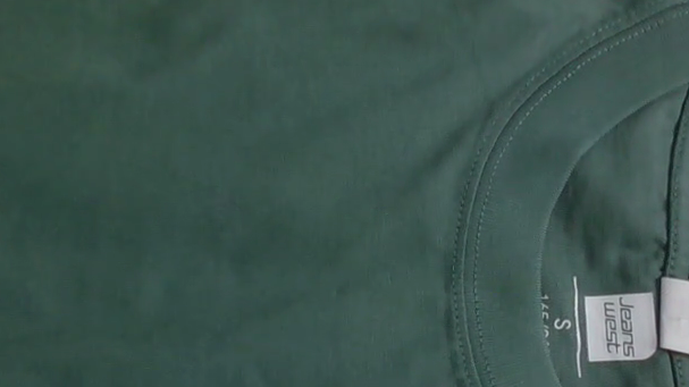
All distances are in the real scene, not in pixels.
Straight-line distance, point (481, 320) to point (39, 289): 5 in.
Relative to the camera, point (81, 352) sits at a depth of 11 in.
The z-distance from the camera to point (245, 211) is 12 in.
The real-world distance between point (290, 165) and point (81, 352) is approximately 3 in.
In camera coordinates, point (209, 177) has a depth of 12 in.
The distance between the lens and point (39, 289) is 11 in.
